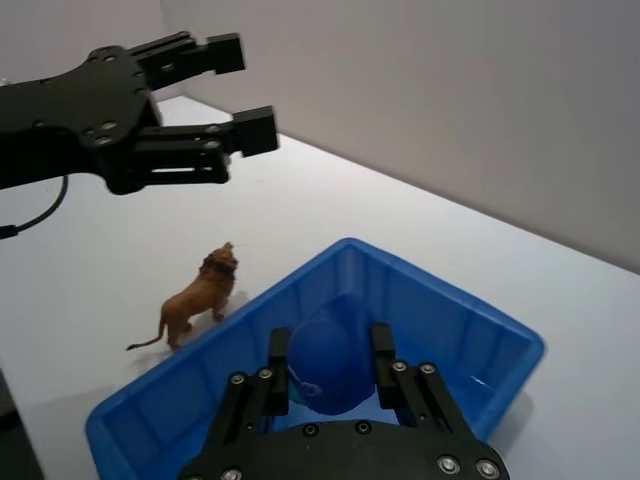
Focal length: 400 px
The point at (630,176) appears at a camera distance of 0.375 m.
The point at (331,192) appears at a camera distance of 0.555 m.
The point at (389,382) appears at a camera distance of 0.147 m.
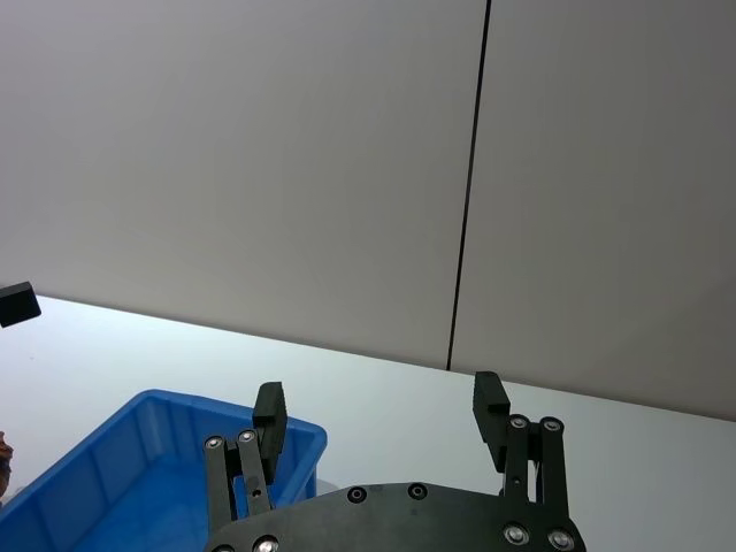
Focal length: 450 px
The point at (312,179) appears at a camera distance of 0.534 m.
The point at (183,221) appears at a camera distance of 0.607 m.
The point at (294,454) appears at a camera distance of 0.373 m.
